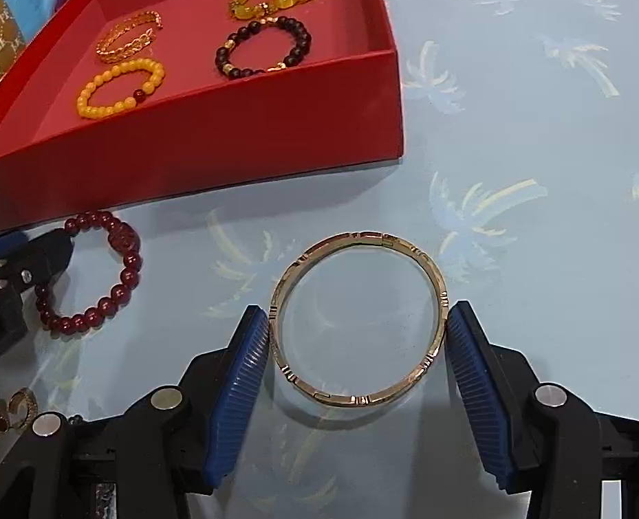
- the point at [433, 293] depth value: 14cm
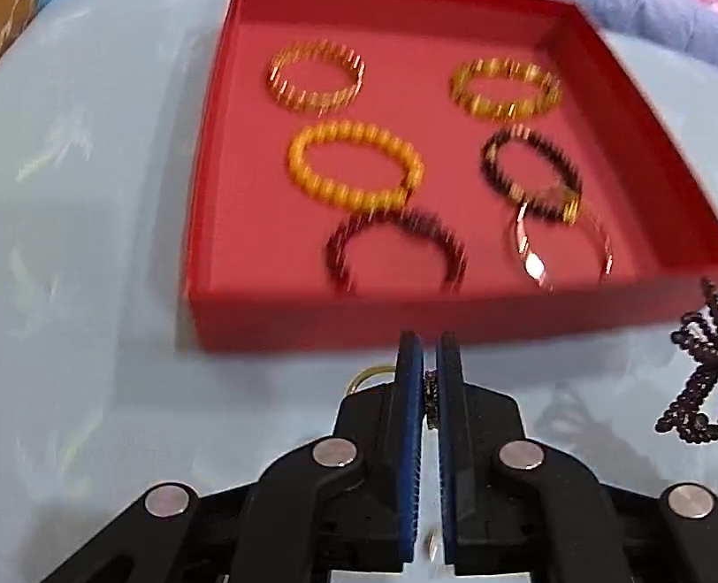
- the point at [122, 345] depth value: 21cm
